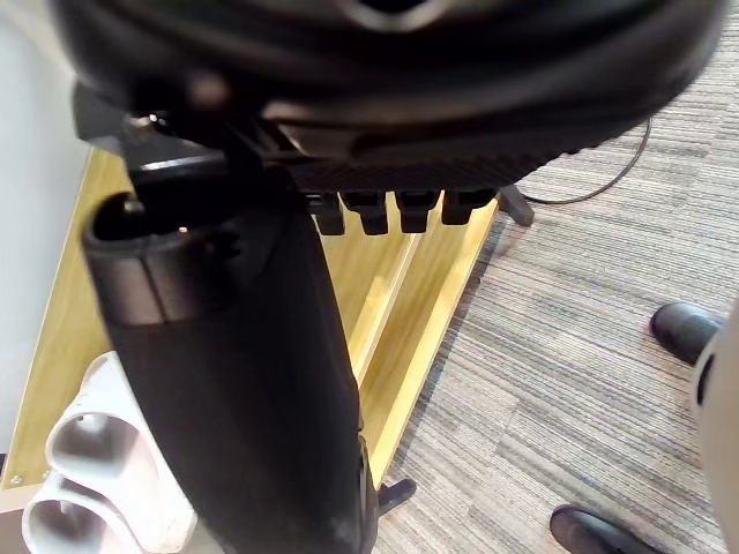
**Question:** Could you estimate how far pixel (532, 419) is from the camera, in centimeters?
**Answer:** about 54.2 centimeters

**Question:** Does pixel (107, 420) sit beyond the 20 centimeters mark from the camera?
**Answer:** yes

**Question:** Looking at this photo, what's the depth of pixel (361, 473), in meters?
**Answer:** about 0.082 meters

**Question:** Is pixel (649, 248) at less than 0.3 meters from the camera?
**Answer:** no

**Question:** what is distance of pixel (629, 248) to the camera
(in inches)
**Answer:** about 19.9 inches

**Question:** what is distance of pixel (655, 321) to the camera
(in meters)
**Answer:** about 0.472 meters

